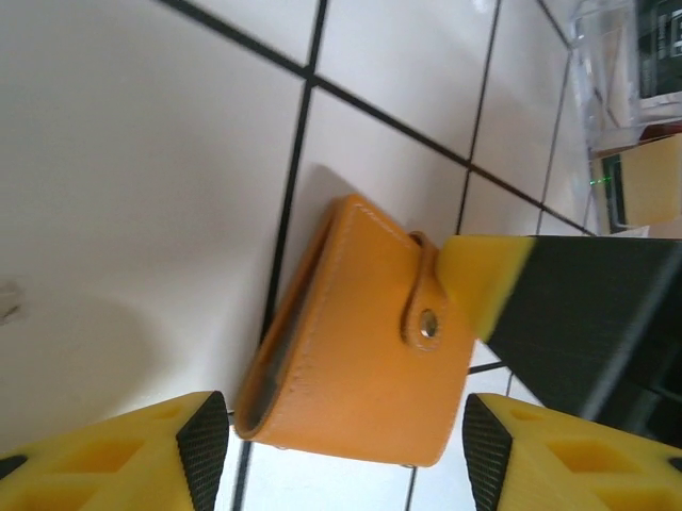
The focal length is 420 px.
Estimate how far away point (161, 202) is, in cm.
9.6
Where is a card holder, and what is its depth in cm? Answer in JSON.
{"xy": [356, 375], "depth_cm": 13.3}
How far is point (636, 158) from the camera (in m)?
0.312
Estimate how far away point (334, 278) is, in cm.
12.1
